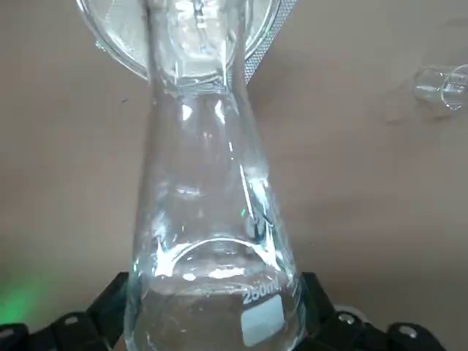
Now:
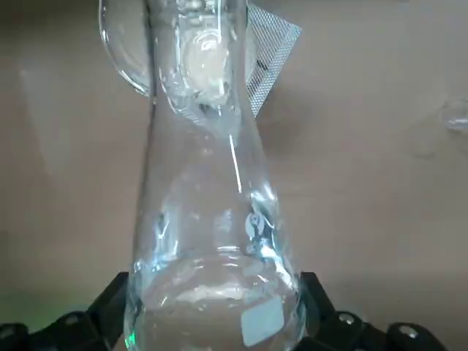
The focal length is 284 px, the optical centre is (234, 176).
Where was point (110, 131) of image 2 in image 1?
[53, 86]
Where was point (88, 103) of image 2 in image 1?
[16, 46]
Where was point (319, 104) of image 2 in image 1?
[299, 64]
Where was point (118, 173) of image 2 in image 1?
[68, 136]
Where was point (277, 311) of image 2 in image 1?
moved
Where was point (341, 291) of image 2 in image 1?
[305, 246]
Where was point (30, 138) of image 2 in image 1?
out of view
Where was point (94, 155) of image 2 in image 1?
[34, 114]
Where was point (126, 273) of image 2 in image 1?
on the gripper
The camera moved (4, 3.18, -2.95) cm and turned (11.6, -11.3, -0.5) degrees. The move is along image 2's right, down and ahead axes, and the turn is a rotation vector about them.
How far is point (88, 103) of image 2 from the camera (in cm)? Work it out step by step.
Match in image 1: (16, 46)
Lens distortion: small
Corrected for the turn = (16, 46) rotated by (-11.6, 11.3, 0.5) degrees = (105, 119)
Parallax in x = 105 - 88 = 17 px
Pixels from centre = 105 - 234 = -129 px
Depth = (focal length · move right - pixels from centre · move ahead) / parallax = (284 · 4 - (-129) · (-2.95)) / 17 = (1136 - 380.55) / 17 = 755.45 / 17 = 44.4 cm
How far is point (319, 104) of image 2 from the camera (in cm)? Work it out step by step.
Match in image 1: (299, 64)
Lens distortion: small
Corrected for the turn = (299, 64) rotated by (-11.6, 11.3, 0.5) degrees = (357, 122)
Parallax in x = 357 - 319 = 38 px
Pixels from centre = 357 - 234 = 123 px
Depth = (focal length · move right - pixels from centre · move ahead) / parallax = (284 · 4 - 123 · (-2.95)) / 38 = (1136 - (-362.85)) / 38 = 1498.85 / 38 = 39.4 cm
